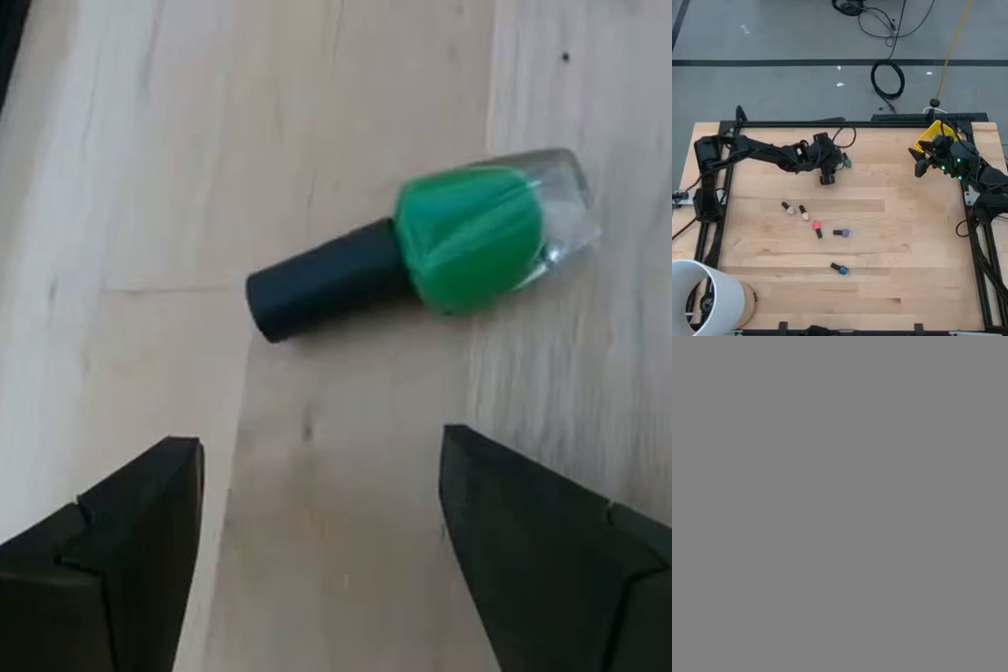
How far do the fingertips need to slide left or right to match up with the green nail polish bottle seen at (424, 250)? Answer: 1.7 cm to the right
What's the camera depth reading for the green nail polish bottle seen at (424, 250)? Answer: 10.1 cm
